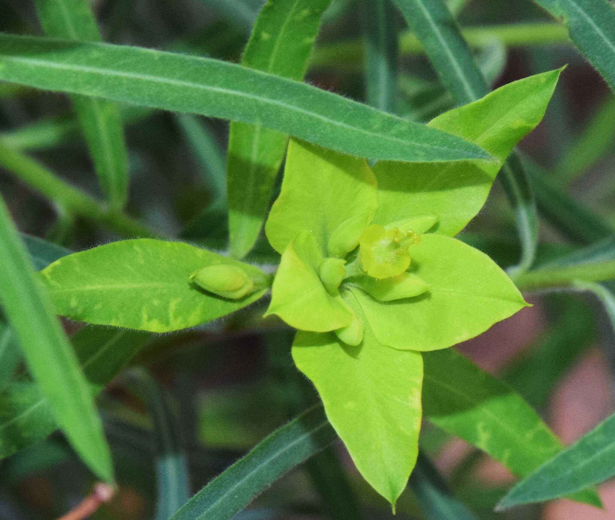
straight-line distance the narrow lanceolate leaf seen at (142, 284) to the point at (430, 150) - 4 cm.
range to the narrow lanceolate leaf seen at (142, 284) - 11 cm.
depth at the point at (430, 150) - 11 cm.
the point at (304, 318) distance from viewpoint - 10 cm.
range to the point at (426, 13) - 13 cm.
camera-to-point at (450, 142) distance - 11 cm.
